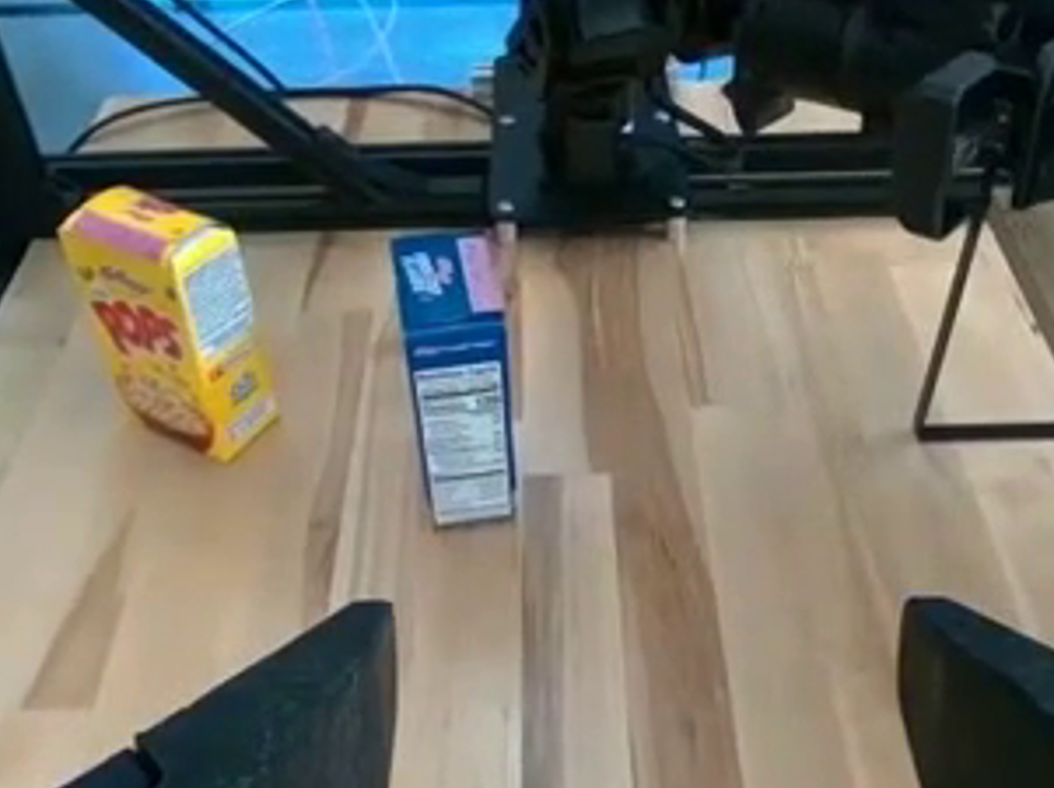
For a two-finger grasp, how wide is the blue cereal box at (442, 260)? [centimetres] approximately 4.0 cm
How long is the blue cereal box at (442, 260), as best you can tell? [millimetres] approximately 134 mm
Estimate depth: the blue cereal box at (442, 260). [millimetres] approximately 497 mm
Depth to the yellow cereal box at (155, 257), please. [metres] approximately 0.501 m
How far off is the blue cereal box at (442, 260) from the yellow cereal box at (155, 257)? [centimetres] approximately 12.8 cm
